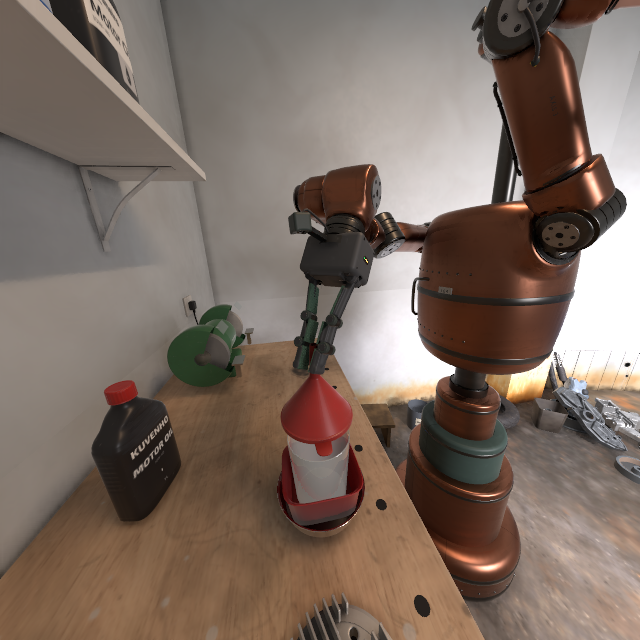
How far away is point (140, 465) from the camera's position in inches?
14.78

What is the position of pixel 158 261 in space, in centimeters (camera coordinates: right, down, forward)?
(-58.7, -21.2, 83.9)

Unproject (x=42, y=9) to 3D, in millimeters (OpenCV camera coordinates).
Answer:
(-252, -282, 210)

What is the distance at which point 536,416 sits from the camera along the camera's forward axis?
1662mm

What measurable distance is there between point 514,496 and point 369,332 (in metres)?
1.186

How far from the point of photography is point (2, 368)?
1.163ft

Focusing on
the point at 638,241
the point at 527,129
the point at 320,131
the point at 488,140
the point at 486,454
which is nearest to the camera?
the point at 527,129

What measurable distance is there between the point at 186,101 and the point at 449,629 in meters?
1.911

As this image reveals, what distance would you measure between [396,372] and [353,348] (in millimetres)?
442

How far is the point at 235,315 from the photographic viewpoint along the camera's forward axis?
0.956 meters

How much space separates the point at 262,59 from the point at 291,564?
6.206ft

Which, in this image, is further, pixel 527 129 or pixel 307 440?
pixel 527 129

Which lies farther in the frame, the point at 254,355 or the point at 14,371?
the point at 254,355

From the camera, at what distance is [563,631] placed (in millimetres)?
803

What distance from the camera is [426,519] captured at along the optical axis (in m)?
0.943

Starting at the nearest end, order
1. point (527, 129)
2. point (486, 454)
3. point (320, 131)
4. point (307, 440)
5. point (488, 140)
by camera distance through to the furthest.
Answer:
1. point (307, 440)
2. point (527, 129)
3. point (486, 454)
4. point (320, 131)
5. point (488, 140)

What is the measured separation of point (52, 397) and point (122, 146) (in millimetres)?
489

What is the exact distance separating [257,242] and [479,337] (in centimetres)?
124.8

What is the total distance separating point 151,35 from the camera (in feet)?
3.092

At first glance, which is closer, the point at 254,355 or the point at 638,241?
the point at 254,355

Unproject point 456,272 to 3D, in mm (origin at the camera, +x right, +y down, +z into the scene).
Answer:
(380, -132, 643)

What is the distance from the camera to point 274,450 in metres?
0.515

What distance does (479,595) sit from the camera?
0.849m
